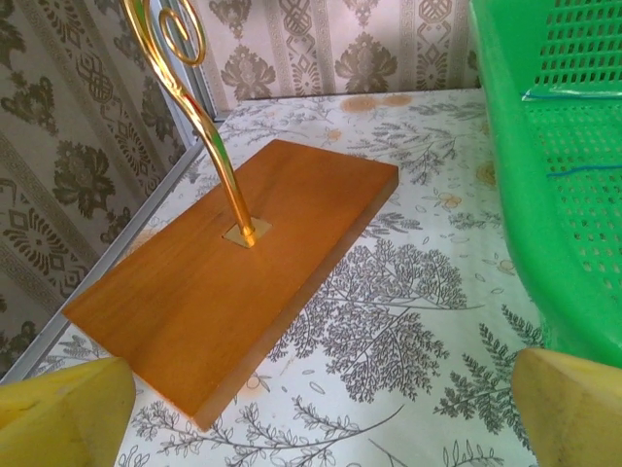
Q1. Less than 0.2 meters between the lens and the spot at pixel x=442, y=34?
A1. No.

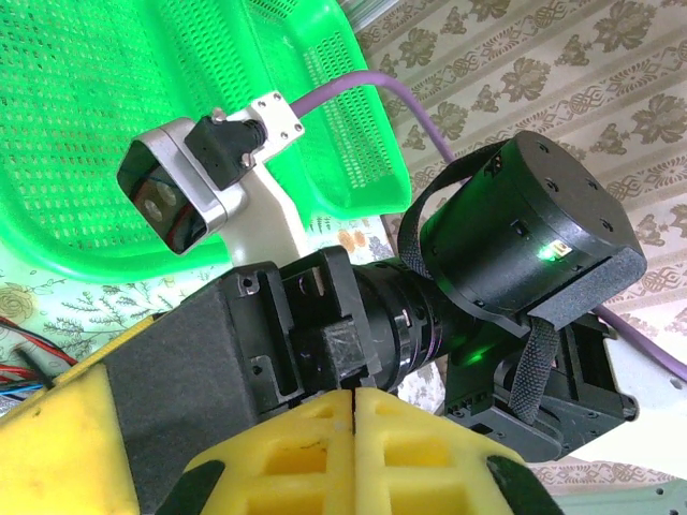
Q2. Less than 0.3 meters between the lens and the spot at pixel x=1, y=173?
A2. Yes.

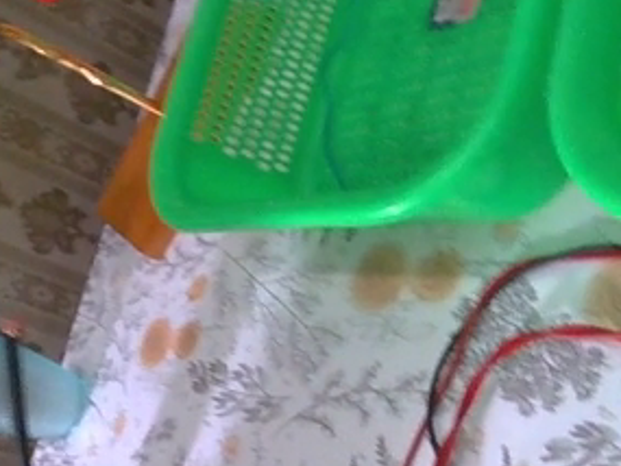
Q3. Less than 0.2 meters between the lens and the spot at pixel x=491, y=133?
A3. No.

